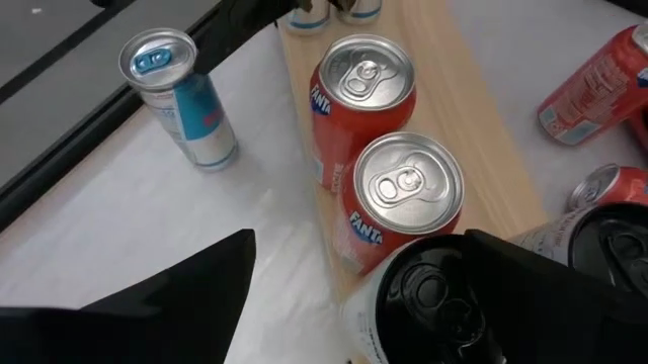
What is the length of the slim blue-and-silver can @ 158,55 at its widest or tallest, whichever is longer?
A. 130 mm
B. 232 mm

A

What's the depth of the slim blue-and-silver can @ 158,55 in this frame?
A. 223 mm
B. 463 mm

A

